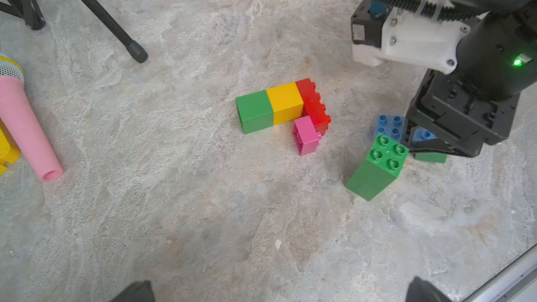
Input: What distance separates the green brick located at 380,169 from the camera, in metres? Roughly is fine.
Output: 0.24 metres
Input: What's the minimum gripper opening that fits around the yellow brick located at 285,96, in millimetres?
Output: 36 millimetres
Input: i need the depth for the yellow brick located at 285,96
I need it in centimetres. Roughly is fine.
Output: 32 centimetres
